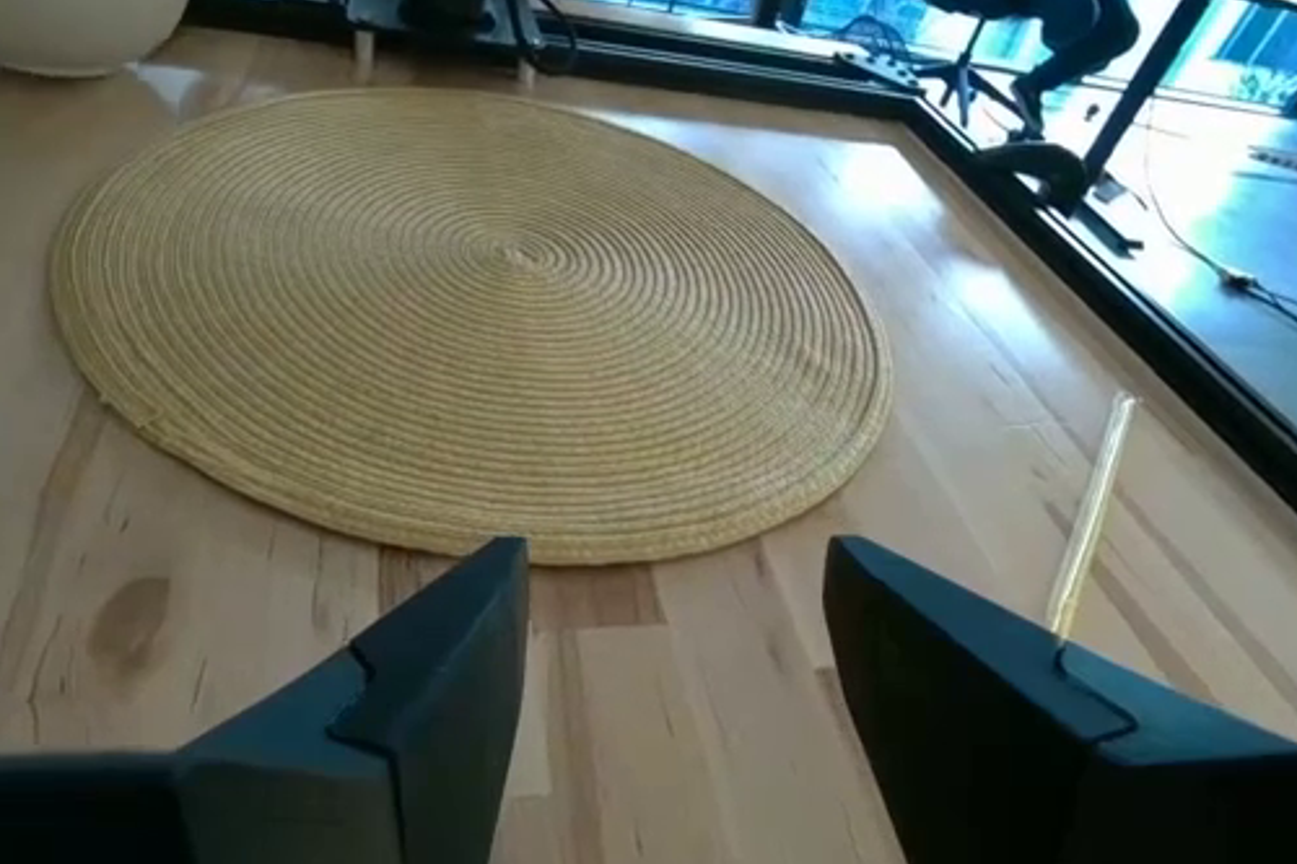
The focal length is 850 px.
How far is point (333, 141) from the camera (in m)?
0.421
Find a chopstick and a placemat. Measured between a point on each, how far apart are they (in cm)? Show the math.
Chopstick: pixel (1093, 530), depth: about 33.1 cm
Placemat: pixel (473, 312), depth: about 34.2 cm
Difference in the image plane: about 26.0 cm
Depth difference = 34.2 - 33.1 = 1.1 cm
Straight-line distance = sqrt(difference in the image plane^2 + depth difference^2) = sqrt(26.0^2 + 1.1^2) = 26.0 cm
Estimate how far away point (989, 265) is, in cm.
48.3
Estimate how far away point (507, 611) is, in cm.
9.0
